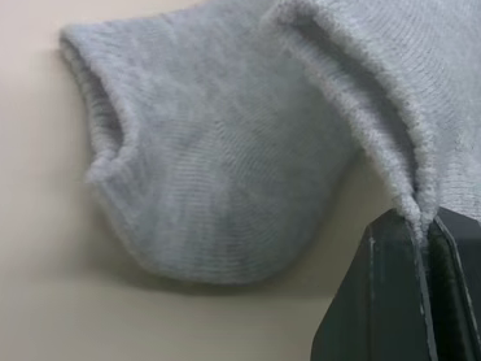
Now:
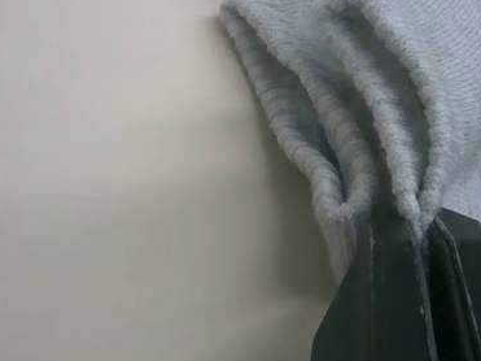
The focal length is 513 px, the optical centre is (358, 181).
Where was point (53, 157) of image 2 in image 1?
out of view
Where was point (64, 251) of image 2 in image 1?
out of view
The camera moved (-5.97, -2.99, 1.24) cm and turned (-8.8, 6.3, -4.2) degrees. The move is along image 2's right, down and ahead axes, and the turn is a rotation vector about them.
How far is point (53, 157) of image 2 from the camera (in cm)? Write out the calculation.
Match in image 1: out of view, so can't triangulate
Depth ≈ 8.9 cm
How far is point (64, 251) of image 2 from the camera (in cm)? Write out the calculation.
Match in image 1: out of view, so can't triangulate
Depth ≈ 8.5 cm
